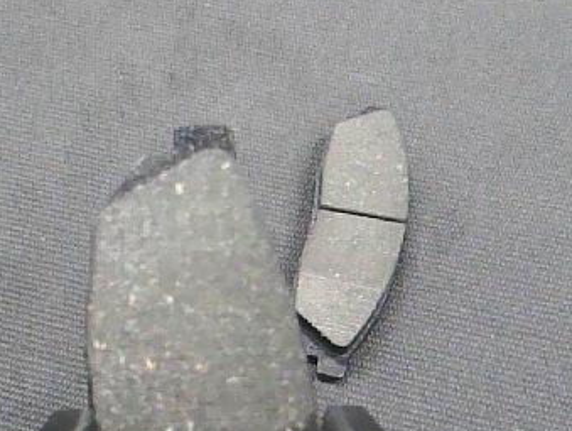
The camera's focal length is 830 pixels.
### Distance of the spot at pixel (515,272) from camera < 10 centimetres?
Nope.

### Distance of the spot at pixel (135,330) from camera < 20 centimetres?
Yep.

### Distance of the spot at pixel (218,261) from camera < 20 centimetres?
Yep.

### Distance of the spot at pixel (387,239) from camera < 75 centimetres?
Yep.

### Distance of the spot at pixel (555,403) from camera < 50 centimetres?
Yep.

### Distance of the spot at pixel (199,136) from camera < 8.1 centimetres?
Nope.

